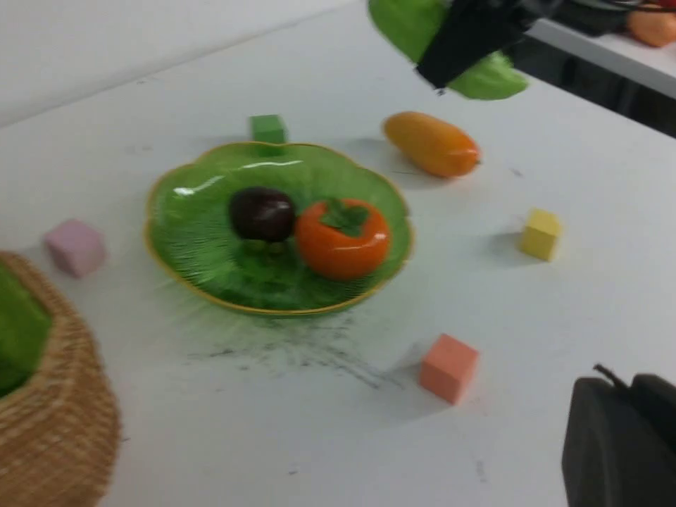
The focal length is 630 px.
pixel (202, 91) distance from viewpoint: 0.873 meters
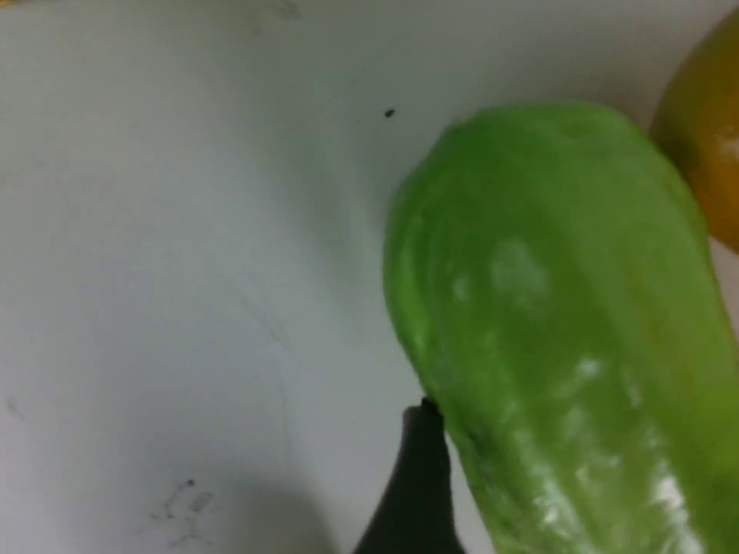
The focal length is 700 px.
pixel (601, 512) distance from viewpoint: 0.098 meters
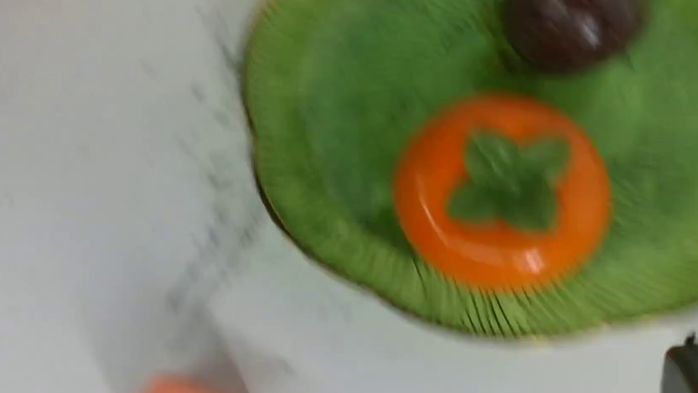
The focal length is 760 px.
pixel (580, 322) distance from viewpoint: 0.306 meters
